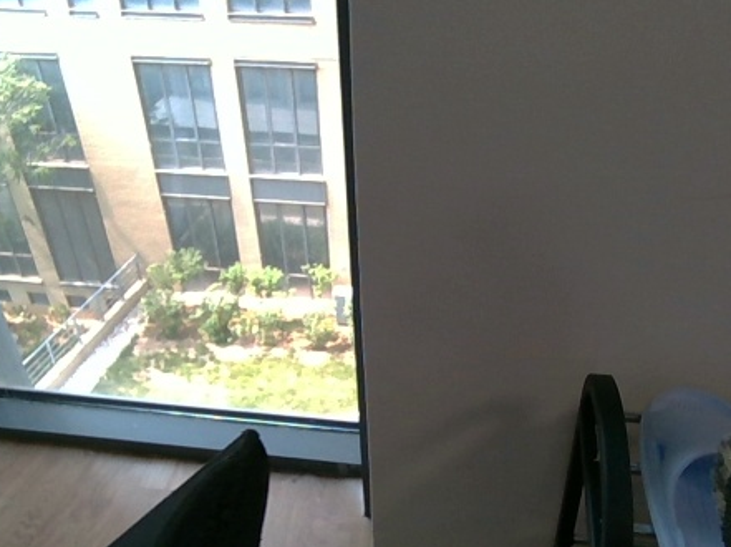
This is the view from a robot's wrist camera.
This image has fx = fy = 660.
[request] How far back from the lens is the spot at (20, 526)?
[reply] Depth: 106 centimetres.
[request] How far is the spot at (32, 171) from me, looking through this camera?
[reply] About 108 centimetres from the camera.
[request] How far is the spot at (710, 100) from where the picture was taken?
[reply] The depth is 41 centimetres.
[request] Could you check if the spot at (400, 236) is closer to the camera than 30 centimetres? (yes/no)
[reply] No
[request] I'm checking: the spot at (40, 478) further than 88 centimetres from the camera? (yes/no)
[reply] Yes
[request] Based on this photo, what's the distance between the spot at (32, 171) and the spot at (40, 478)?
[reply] approx 51 centimetres
